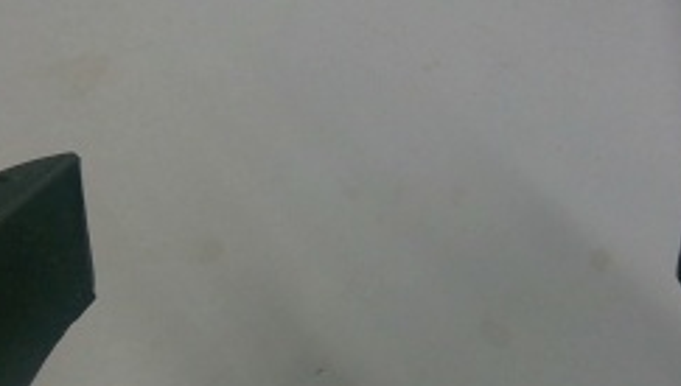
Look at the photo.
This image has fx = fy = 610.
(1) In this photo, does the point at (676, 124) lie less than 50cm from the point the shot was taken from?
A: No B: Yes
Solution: B
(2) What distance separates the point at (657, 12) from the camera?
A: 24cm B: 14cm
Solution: A
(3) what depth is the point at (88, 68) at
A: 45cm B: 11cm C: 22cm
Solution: C
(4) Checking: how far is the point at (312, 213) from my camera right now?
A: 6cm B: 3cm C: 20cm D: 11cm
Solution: C
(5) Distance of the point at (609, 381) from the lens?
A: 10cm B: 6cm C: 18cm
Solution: C
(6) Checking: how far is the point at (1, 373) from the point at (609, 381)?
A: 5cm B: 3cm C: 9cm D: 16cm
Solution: D
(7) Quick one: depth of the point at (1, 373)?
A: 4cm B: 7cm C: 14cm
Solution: B
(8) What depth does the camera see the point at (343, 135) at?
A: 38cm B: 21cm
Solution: B
